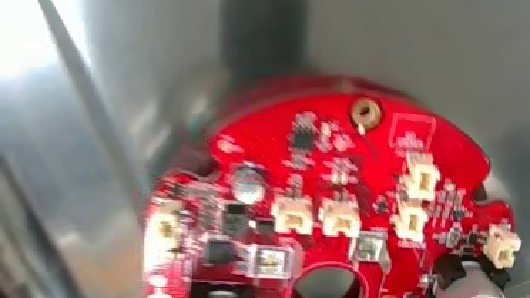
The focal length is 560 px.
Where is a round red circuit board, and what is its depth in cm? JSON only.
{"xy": [312, 161], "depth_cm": 12.5}
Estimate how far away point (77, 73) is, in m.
0.129
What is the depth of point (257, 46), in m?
0.131
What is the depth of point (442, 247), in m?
0.140
